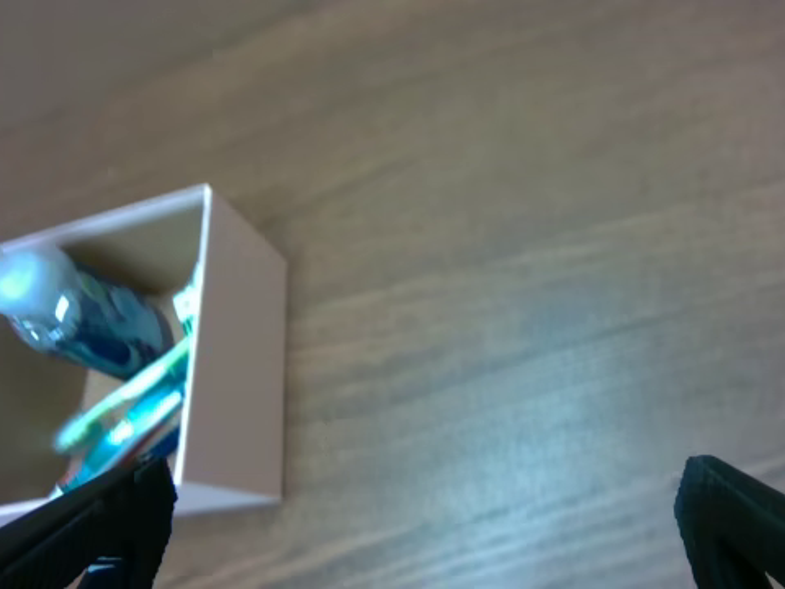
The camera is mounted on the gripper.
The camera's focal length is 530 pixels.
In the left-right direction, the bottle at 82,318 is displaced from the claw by 8.7 inches left.
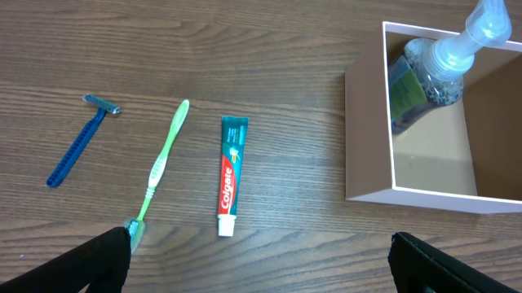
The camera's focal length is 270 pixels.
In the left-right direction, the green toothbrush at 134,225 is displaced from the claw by 5.5 inches left.
